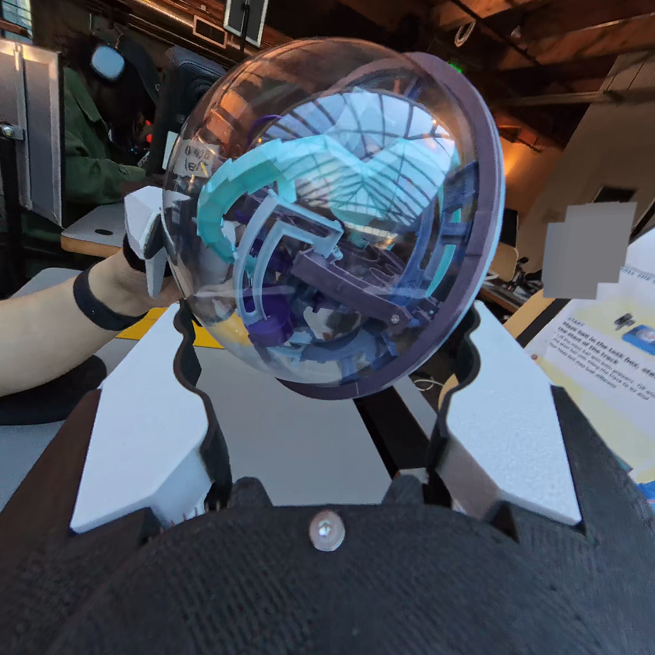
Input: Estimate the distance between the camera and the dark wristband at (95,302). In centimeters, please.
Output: 31.9 cm
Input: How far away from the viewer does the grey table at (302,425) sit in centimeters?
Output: 49.4 cm
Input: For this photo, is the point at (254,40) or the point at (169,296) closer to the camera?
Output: the point at (169,296)
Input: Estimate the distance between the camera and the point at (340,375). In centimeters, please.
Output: 12.1 cm
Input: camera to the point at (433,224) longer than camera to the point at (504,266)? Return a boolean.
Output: false
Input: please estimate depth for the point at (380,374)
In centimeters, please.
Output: 11.6 cm
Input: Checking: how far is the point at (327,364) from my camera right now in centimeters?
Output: 12.0 cm
